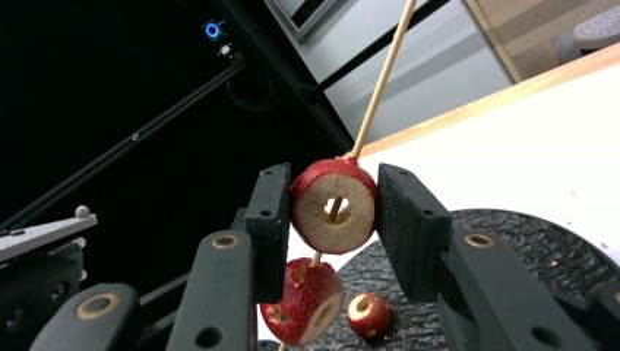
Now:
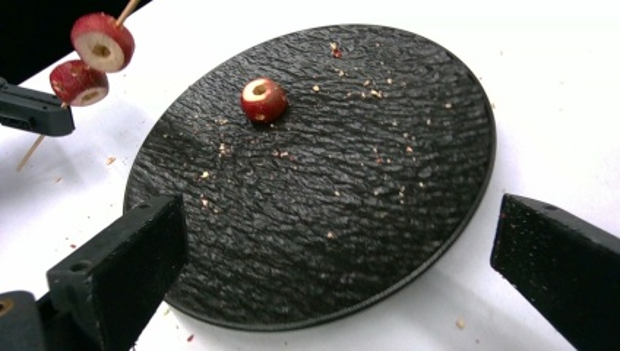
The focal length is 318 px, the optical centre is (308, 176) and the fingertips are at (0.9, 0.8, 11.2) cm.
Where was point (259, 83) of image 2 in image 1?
[359, 299]
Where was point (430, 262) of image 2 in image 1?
out of view
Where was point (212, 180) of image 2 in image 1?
out of view
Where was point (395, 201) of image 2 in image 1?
out of view
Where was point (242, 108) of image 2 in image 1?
[351, 328]
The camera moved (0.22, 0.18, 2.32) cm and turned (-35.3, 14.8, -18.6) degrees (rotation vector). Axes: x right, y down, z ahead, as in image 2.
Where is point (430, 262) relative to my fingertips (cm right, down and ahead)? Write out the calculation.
Same point in image 1: out of view, so can't triangulate
Depth by eye ≈ 11.9 cm
Right of the camera = (x − centre x) × depth / focal length = (430 − 308) × 11.9 / 318 = 4.6 cm
Down from the camera = (y − centre y) × depth / focal length = (262 − 176) × 11.9 / 318 = 3.2 cm
Offset = (right, down, depth) − fingertips = (4.6, 3.2, 11.9) − (0.9, 0.8, 11.2) = (3.7, 2.4, 0.7) cm
Between the fingers? no
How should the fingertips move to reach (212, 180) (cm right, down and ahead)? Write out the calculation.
Same point in image 1: out of view, so can't triangulate
Depth by eye ≈ 19.4 cm
Right of the camera = (x − centre x) × depth / focal length = (212 − 308) × 19.4 / 318 = -5.9 cm
Down from the camera = (y − centre y) × depth / focal length = (180 − 176) × 19.4 / 318 = 0.2 cm
Offset = (right, down, depth) − fingertips = (-5.9, 0.2, 19.4) − (0.9, 0.8, 11.2) = (-6.8, -0.6, 8.2) cm
Between the fingers? no
